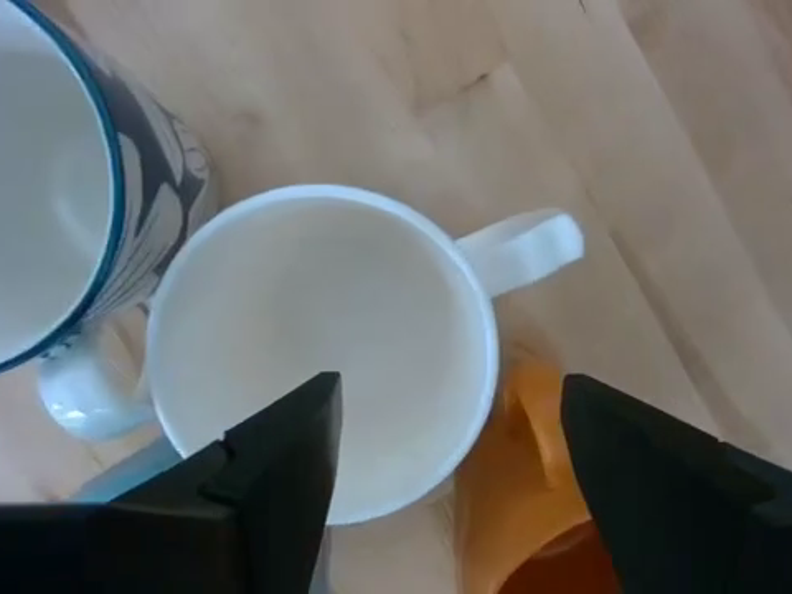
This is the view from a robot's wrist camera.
<question>To slide the handle at pixel (x=530, y=245) away from the centre of the photo, which side of it should you push on, right or left?</question>
<answer>Left.</answer>
<question>If the handle at pixel (x=530, y=245) were spun around to face directly away from the white mug at pixel (x=322, y=282), which side of the picture would it be facing, right or left?</question>
<answer>Right.</answer>
